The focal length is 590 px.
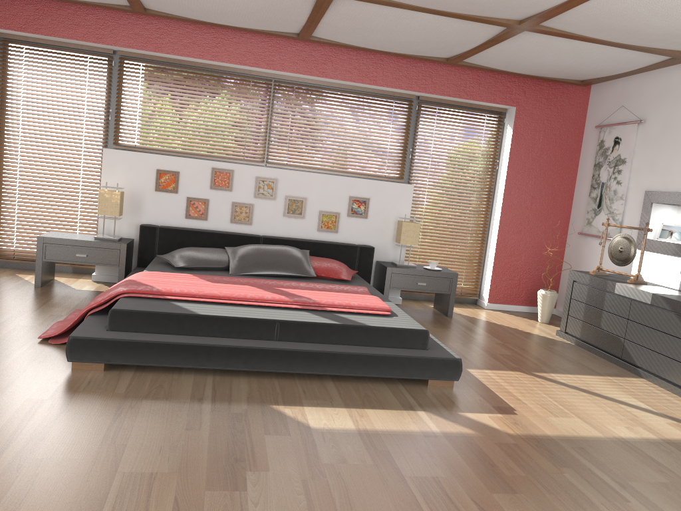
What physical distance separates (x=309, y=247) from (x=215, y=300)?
198 cm

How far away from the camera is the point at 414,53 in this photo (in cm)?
533

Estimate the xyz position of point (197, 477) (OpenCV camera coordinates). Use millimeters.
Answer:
(-525, 812, 2159)

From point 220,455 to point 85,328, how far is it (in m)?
1.32

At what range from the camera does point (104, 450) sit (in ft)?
7.47

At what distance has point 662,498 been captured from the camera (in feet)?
7.91

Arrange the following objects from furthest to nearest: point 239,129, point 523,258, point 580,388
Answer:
point 523,258
point 239,129
point 580,388

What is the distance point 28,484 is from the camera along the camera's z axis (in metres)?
1.99

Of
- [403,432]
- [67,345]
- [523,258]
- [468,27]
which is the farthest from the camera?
[523,258]

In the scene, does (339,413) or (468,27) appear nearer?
(339,413)

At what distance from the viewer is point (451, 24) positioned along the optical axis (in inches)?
168

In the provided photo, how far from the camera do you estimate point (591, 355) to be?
4.71 metres

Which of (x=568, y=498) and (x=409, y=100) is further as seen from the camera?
(x=409, y=100)

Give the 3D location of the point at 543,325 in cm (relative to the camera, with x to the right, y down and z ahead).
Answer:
(196, 68, 570)

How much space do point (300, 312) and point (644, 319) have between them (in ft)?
8.31

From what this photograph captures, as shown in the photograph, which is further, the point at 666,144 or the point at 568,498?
the point at 666,144

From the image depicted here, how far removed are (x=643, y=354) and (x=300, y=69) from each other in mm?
3782

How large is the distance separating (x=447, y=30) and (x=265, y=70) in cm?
191

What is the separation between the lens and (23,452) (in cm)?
220

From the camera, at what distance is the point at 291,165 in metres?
5.83

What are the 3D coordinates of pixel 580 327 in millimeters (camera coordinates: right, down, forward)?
(2040, 612, 5004)

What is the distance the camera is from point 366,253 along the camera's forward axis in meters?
5.62

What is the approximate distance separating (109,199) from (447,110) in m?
3.39
